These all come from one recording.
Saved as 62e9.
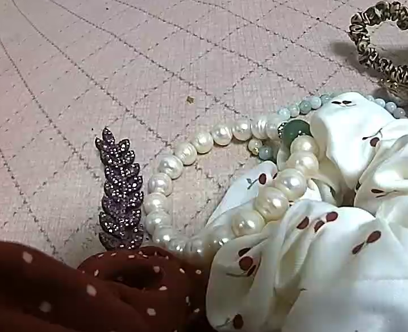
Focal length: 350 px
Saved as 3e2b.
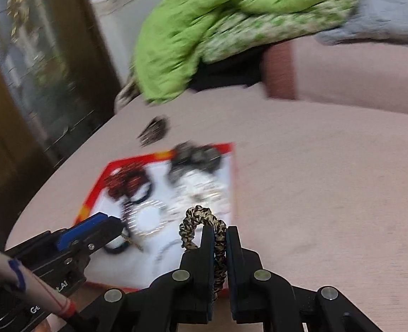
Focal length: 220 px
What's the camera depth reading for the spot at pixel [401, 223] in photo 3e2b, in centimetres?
20.2
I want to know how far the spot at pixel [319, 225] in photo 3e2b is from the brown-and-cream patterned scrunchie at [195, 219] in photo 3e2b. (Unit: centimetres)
19.4
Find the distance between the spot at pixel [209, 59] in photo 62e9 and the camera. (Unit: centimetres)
19.1
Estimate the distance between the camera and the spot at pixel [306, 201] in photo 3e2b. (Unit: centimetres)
28.6
